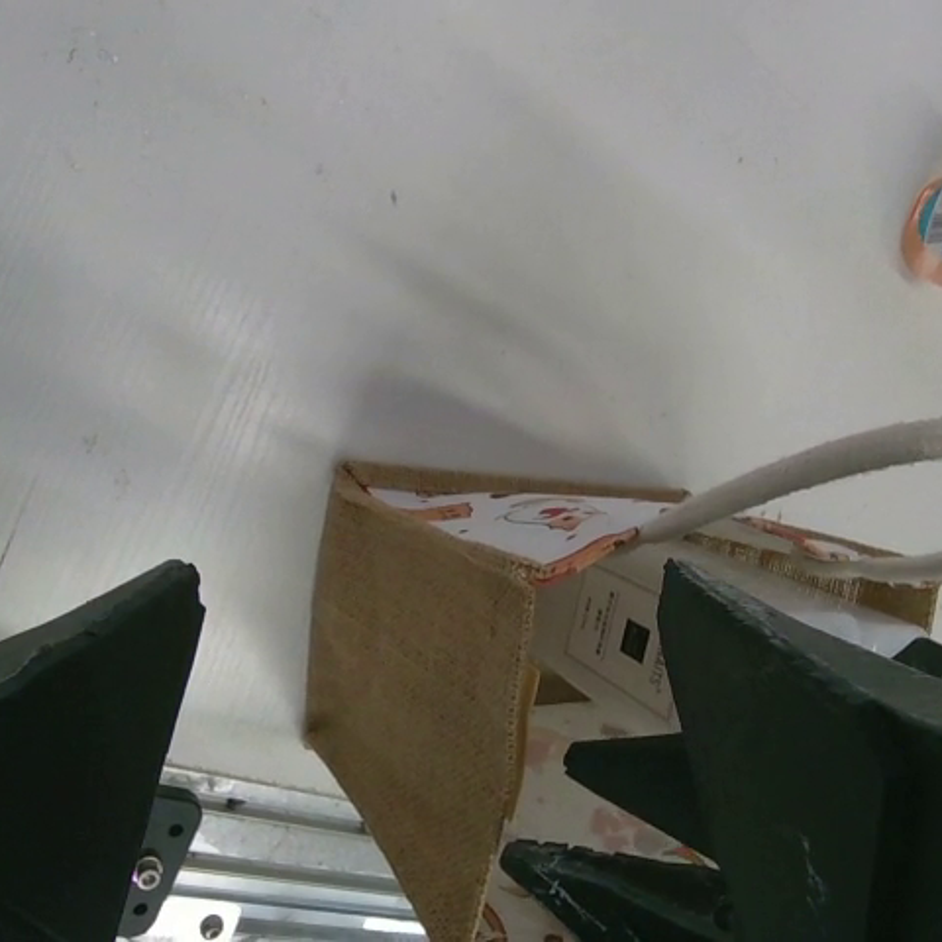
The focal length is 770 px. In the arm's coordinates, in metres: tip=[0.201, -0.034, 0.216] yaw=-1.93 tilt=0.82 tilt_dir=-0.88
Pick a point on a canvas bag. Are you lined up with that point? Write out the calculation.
Canvas bag: at (422, 678)
Going straight down, the gripper lands at: (214, 441)
Gap right in the picture ~ 0.050 m
Gap up in the picture ~ -0.077 m
Picture right, in the arm's axes = (cos(yaw), sin(yaw)) = (cos(-1.93), sin(-1.93)) = (-0.352, -0.936)
Picture up, in the arm's axes = (-sin(yaw), cos(yaw)) = (0.936, -0.352)
Move = gap right * picture right + gap up * picture up = 0.050 * (-0.352, -0.936) + (-0.077) * (0.936, -0.352) = (-0.090, -0.020) m
Goal = tip + move = (0.201, -0.034) + (-0.090, -0.020) = (0.111, -0.054) m
Distance to move = sqrt((-0.090)**2 + (-0.020)**2) = 0.092 m
Lined up (within 0.02 m)? 0.092 >= 0.02, so no
